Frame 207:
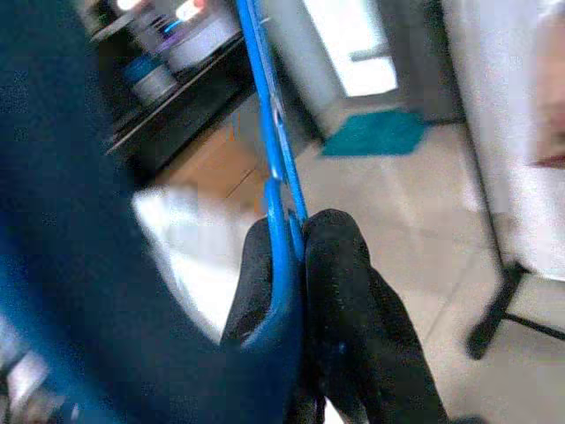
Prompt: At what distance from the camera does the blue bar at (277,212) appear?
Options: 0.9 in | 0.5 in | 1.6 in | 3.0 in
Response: 3.0 in

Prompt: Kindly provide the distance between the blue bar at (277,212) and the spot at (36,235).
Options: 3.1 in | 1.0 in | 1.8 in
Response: 1.8 in

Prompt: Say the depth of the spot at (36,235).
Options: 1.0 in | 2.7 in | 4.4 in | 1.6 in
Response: 1.6 in

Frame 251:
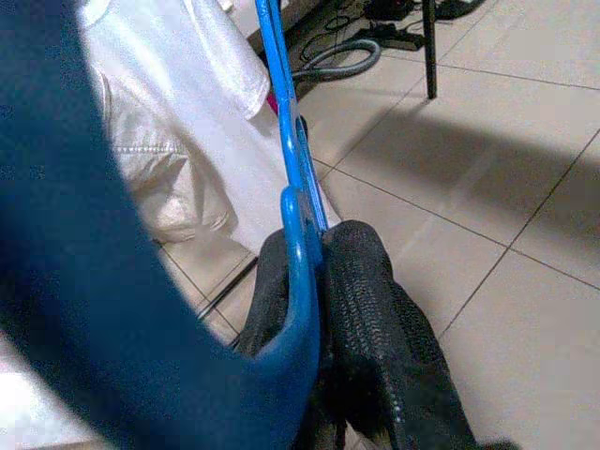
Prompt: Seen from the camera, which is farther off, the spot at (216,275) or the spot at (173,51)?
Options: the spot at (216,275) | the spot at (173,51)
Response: the spot at (216,275)

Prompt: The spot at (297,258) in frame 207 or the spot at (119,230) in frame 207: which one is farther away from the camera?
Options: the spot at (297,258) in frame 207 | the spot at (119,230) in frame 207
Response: the spot at (297,258) in frame 207

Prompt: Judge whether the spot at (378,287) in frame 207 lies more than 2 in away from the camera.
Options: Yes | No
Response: Yes

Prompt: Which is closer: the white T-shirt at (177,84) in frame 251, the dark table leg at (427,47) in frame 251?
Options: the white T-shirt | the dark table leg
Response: the white T-shirt

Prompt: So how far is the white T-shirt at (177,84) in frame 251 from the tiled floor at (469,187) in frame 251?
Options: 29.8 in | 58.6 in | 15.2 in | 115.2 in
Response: 29.8 in

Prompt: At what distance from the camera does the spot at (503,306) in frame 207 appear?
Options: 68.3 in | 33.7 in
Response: 33.7 in

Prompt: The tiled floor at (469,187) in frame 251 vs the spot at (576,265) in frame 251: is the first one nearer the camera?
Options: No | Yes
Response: No

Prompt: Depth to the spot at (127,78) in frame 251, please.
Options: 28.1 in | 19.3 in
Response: 19.3 in

